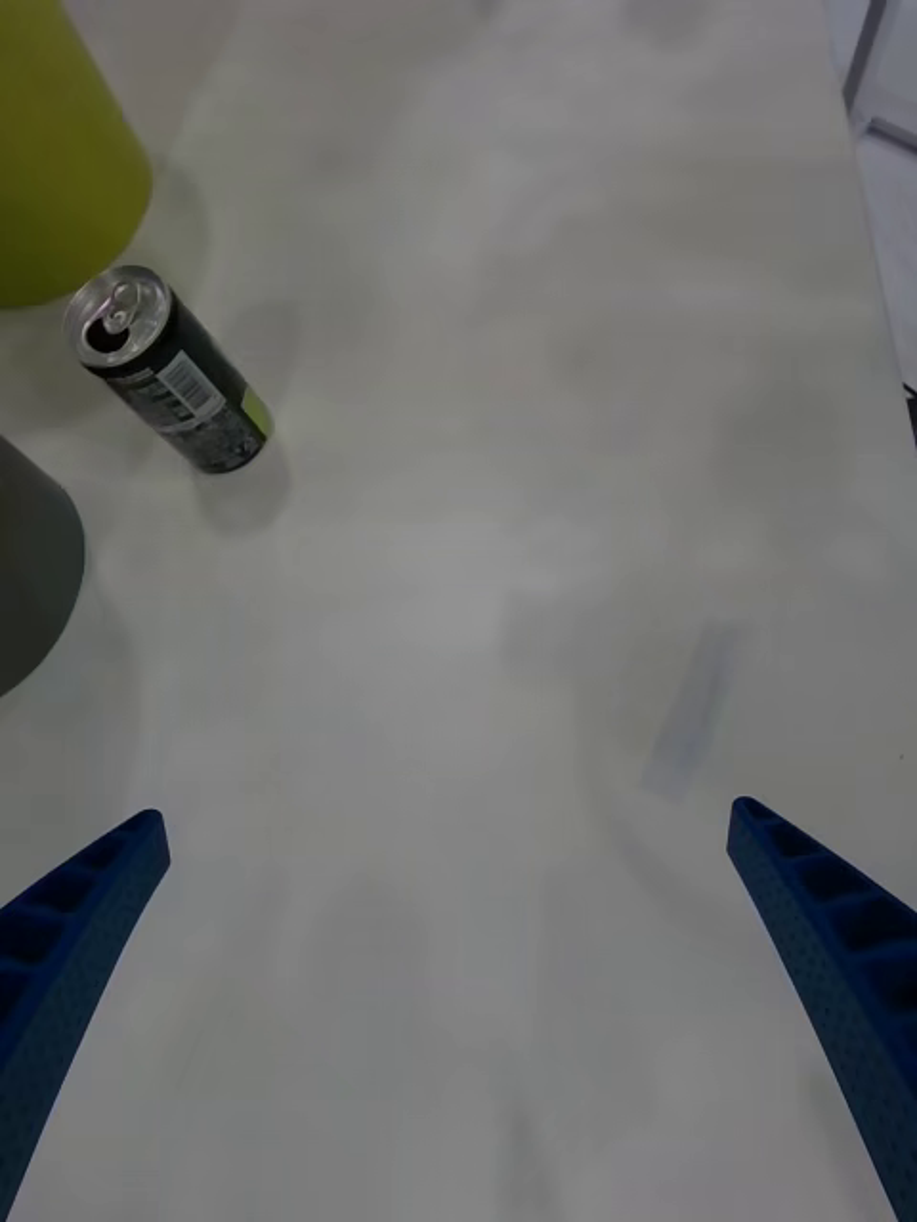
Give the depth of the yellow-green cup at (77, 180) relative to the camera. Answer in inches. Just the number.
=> 17.2
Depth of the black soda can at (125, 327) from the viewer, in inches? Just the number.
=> 12.7
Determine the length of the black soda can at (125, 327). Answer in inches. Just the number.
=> 4.4
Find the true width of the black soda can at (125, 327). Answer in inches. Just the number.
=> 1.9
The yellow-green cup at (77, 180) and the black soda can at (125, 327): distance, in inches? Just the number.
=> 7.5
